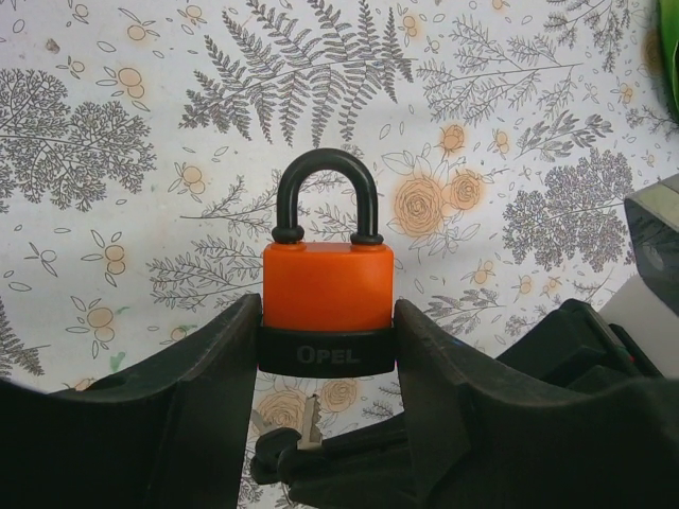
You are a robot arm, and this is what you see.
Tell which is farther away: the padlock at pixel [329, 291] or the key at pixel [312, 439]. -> key
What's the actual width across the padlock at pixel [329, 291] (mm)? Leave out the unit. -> 40
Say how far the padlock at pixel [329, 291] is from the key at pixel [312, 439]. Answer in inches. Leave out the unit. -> 3.0
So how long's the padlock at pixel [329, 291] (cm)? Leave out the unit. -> 7.2
